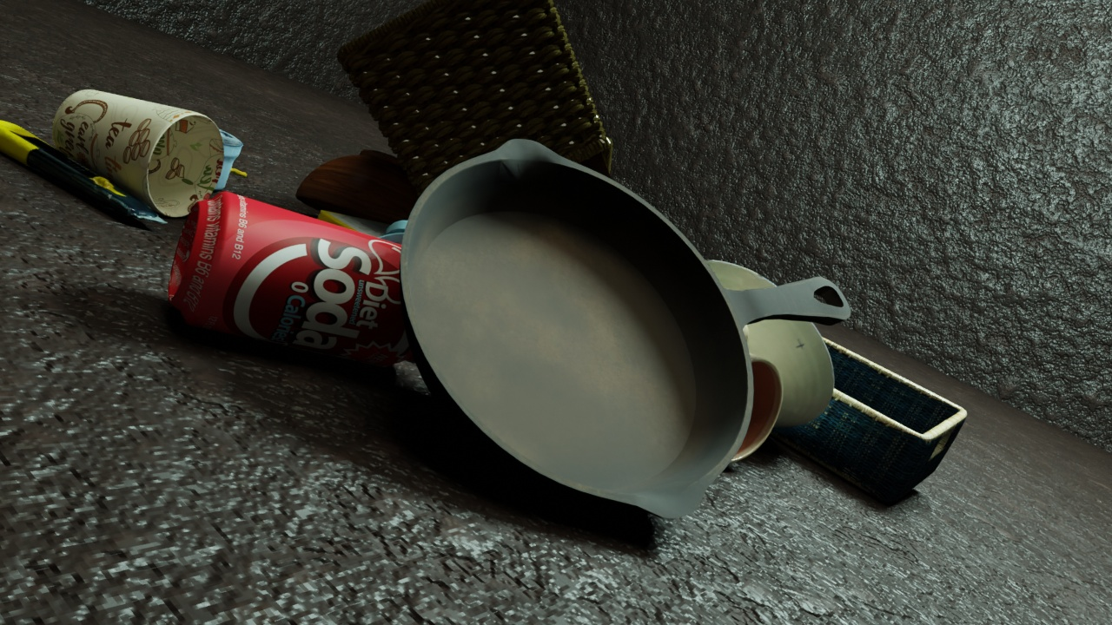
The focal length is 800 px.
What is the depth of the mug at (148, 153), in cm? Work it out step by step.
Opposite edges: (69, 95), (215, 188)
True size ≈ 13.6 cm
Size in pixels = √((215 - 69)² + (188 - 95)²) = 173 px
Distance from the camera = focal length × true size / size in pixels = 800 × 13.6 / 173 = 62.9 cm
